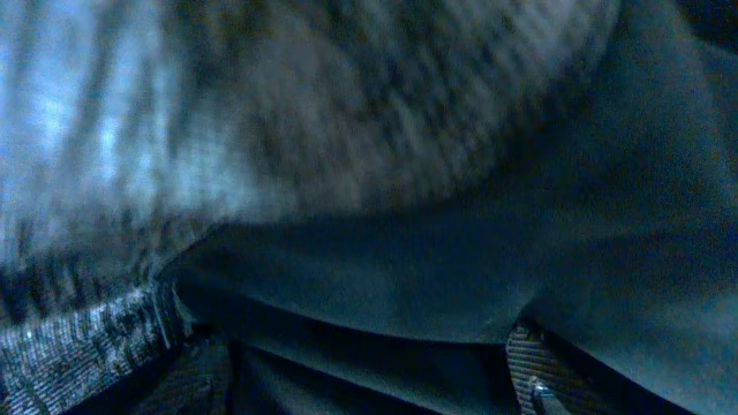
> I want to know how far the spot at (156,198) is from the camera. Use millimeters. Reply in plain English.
The spot at (156,198) sits 87 mm from the camera.
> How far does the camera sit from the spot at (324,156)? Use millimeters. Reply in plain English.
Seen from the camera, the spot at (324,156) lies at a depth of 90 mm.
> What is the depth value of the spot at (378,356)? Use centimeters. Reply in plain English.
The estimated depth of the spot at (378,356) from the camera is 10.6 cm.
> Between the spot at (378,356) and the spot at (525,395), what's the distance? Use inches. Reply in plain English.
The straight-line distance between the spot at (378,356) and the spot at (525,395) is 1.5 in.
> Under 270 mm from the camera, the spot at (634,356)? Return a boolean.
true
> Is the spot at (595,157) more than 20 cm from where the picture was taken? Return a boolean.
false
